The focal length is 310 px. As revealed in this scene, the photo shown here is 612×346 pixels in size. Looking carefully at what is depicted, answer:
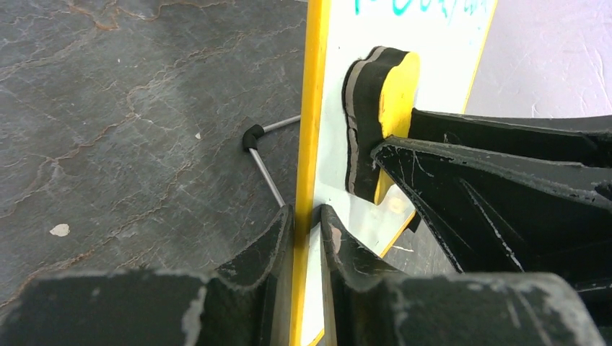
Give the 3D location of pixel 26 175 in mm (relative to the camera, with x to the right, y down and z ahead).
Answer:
(-138, 1, 149)

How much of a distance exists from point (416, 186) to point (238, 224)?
135 mm

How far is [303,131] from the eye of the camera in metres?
0.117

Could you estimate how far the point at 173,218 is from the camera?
0.628 ft

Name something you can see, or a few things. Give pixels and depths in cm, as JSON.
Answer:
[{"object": "eraser", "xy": [382, 108], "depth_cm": 12.3}]

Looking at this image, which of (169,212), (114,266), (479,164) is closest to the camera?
(479,164)

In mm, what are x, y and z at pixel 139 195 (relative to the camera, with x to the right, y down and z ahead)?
(-101, 13, 182)

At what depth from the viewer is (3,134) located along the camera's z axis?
0.486ft

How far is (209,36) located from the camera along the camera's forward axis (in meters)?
0.256

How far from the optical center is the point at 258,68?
0.286 m

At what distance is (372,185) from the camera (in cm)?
14.9

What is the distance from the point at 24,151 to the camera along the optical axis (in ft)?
0.497

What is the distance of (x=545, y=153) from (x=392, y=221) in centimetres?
14.4

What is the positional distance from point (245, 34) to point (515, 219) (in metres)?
0.264

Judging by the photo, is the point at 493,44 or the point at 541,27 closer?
the point at 541,27

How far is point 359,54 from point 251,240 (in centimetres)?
15.2

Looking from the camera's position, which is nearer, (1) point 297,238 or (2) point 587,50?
(1) point 297,238

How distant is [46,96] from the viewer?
6.49 inches
